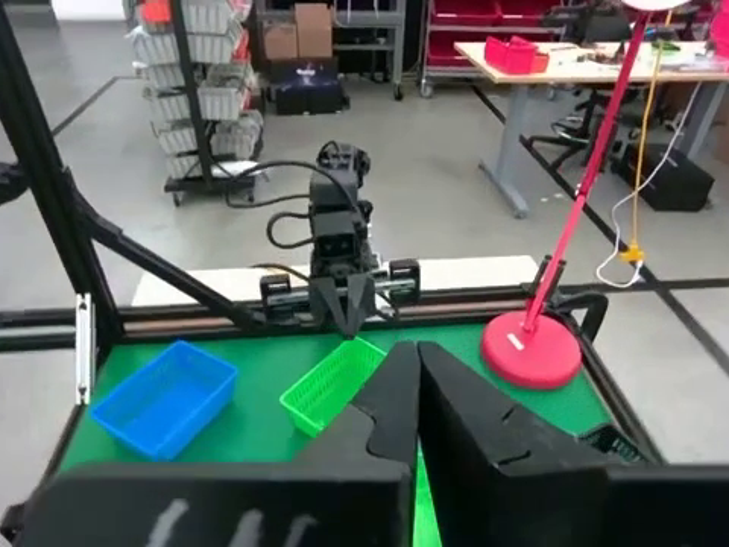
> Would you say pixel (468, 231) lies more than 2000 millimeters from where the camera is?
yep
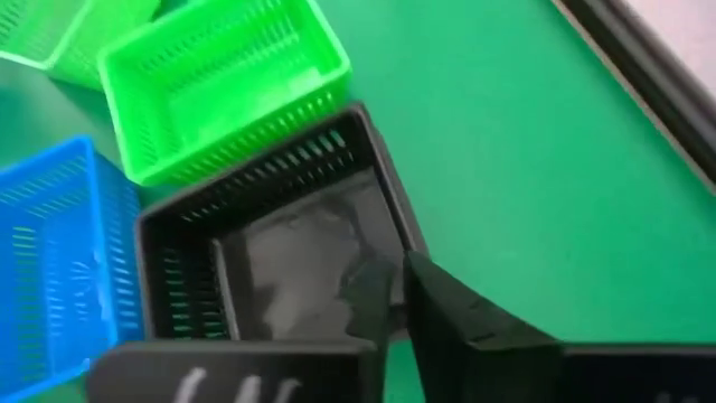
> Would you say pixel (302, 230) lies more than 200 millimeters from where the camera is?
yep
